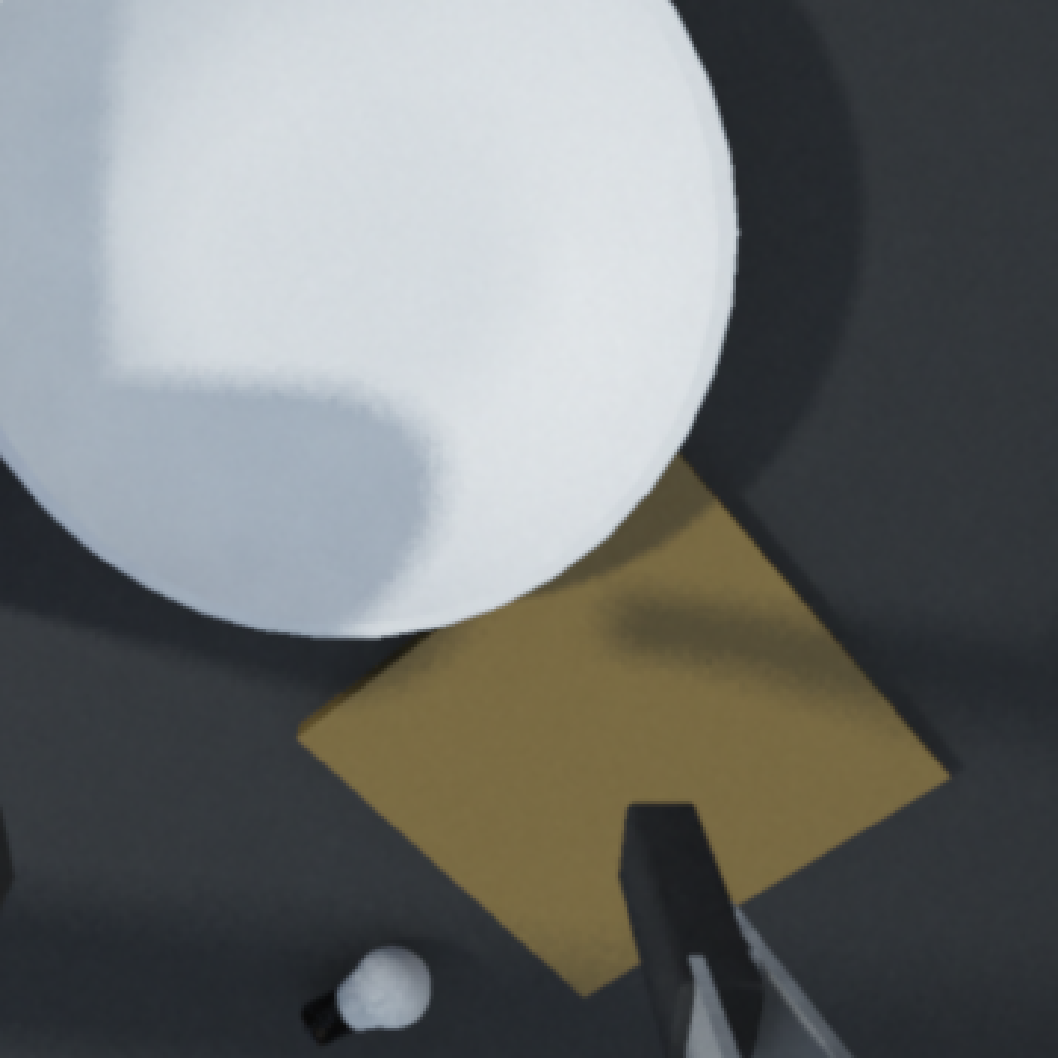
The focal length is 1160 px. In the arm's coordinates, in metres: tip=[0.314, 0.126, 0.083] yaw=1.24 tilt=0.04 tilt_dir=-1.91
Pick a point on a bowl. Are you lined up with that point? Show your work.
Bowl: pixel (329, 237)
Where the gripper would land: (359, 568)
Offset right in the picture ≈ -0.007 m
Offset up in the picture ≈ 0.062 m
Picture right, in the arm's axes = (cos(yaw), sin(yaw)) = (cos(1.24), sin(1.24)) = (0.325, 0.946)
Picture up, in the arm's axes = (-sin(yaw), cos(yaw)) = (-0.946, 0.325)
Move = offset right × picture right + offset up × picture up = -0.007 × (0.325, 0.946) + 0.062 × (-0.946, 0.325) = (-0.061, 0.014) m
New position = tip + move = (0.314, 0.126) + (-0.061, 0.014) = (0.253, 0.140) m
Distance to move = √((-0.061)² + 0.014²) = 0.063 m
Lined up (within 0.02 m)? 0.063 ≥ 0.02, so no
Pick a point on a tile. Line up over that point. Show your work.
Tile: pixel (619, 719)
Where the gripper would land: (359, 568)
Offset right in the picture ≈ 0.057 m
Offset up in the picture ≈ -0.043 m
Picture right, in the arm's axes = (cos(yaw), sin(yaw)) = (cos(1.24), sin(1.24)) = (0.325, 0.946)
Picture up, in the arm's axes = (-sin(yaw), cos(yaw)) = (-0.946, 0.325)
Move = offset right × picture right + offset up × picture up = 0.057 × (0.325, 0.946) + (-0.043) × (-0.946, 0.325) = (0.059, 0.040) m
New position = tip + move = (0.314, 0.126) + (0.059, 0.040) = (0.373, 0.166) m
Distance to move = √(0.059² + 0.040²) = 0.071 m
Lined up before the move (within 0.02 m)? 0.071 ≥ 0.02, so no
